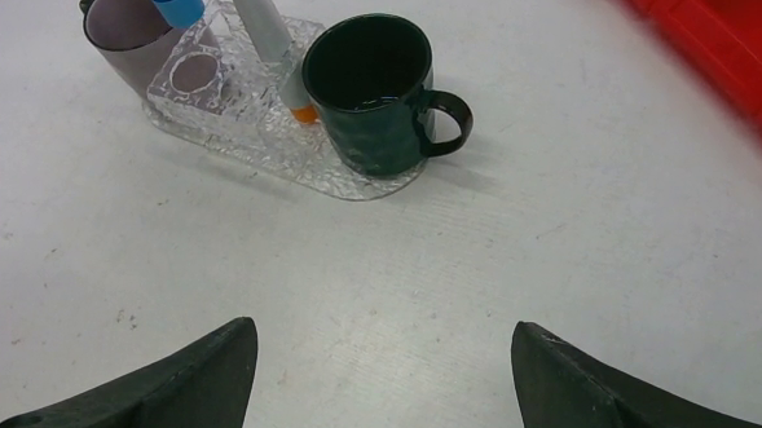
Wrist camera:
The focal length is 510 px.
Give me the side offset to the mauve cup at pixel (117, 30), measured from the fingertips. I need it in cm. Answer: Relative to the jaws, the side-to-side position of the mauve cup at pixel (117, 30) is 22.9 centimeters left.
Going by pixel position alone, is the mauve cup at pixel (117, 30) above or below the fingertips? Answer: The mauve cup at pixel (117, 30) appears above the fingertips in the image.
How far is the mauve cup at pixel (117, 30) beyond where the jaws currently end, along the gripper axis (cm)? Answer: The axial distance from the jaws to the mauve cup at pixel (117, 30) is 34.5 centimeters.
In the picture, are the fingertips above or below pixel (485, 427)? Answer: The fingertips appear above pixel (485, 427) in the picture.
